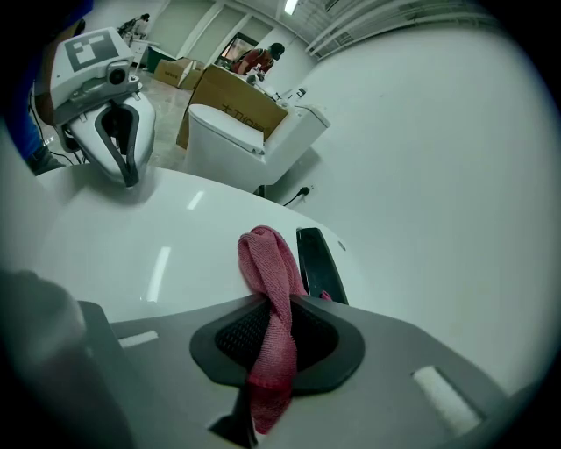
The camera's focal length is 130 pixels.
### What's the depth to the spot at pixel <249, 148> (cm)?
~55.7 centimetres

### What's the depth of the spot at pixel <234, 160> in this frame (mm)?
~582 millimetres

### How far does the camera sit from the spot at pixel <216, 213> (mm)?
~149 millimetres

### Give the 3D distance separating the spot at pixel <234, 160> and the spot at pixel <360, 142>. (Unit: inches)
~23.1 inches

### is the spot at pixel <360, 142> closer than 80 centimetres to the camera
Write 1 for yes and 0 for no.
1

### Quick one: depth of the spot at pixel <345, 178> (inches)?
~18.9 inches

